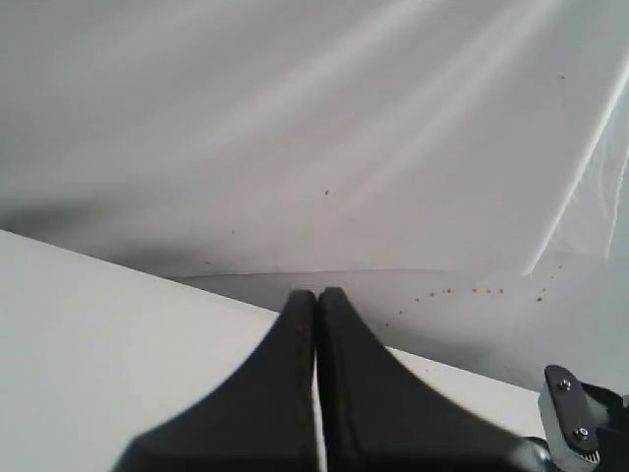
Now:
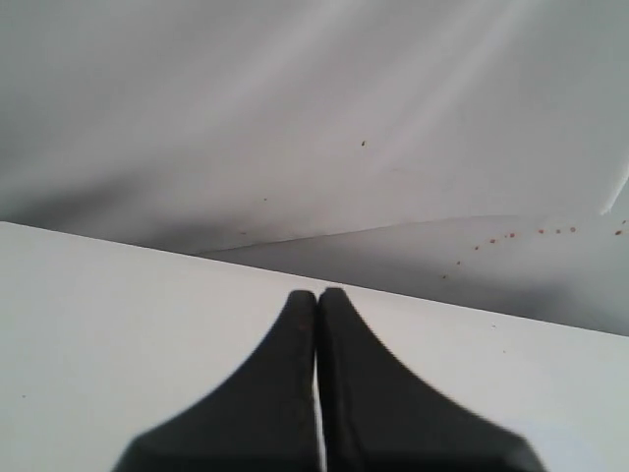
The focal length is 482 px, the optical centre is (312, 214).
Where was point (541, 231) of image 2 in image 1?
[474, 290]
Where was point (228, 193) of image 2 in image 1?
[200, 222]
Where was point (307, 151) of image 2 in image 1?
[277, 193]
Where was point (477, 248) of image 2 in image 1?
[417, 300]
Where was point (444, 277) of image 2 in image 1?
[387, 325]
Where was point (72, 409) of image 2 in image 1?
[39, 386]
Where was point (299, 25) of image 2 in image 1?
[285, 83]
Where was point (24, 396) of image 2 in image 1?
out of view
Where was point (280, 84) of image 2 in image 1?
[262, 130]
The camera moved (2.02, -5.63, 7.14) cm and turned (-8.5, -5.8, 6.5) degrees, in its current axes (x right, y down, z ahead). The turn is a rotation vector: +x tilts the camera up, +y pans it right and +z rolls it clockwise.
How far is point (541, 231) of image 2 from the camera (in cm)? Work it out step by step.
Match in image 1: (474, 290)
Lens distortion: small
Corrected for the turn = (474, 290) rotated by (8.5, 5.8, -6.5) degrees = (532, 197)
Parallax in y = 197 - 231 = -34 px
Pixels from centre = 197 - 214 = -17 px
Depth = (focal length × move down - pixels from centre × move ahead) / parallax = (482 × (-5.63) - (-17) × 7.14) / (-34) = (-2713.66 - (-121.38)) / (-34) = -2592.28 / (-34) = 76.2 cm
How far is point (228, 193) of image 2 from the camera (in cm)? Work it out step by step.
Match in image 1: (200, 222)
Lens distortion: small
Corrected for the turn = (200, 222) rotated by (8.5, 5.8, -6.5) degrees = (247, 161)
Parallax in y = 161 - 193 = -32 px
Pixels from centre = 161 - 214 = -53 px
Depth = (focal length × move down - pixels from centre × move ahead) / parallax = (482 × (-5.63) - (-53) × 7.14) / (-32) = (-2713.66 - (-378.42)) / (-32) = -2335.24 / (-32) = 73.0 cm
